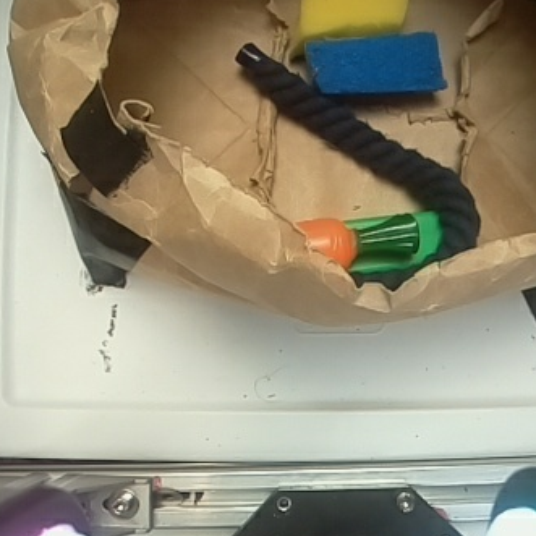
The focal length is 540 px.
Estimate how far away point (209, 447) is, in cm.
27.8
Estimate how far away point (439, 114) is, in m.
0.29
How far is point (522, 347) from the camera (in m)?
0.28
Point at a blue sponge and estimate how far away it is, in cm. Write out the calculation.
Pixel: (378, 65)
Opposite edges: (310, 67), (441, 63)
Span in pixels = √((441 − 310)² + (67 − 63)²) = 131 px
Real span ≈ 6.8 cm
Depth = focal length × real span ÷ span in pixels = 540 × 6.8 ÷ 131 = 28.0 cm
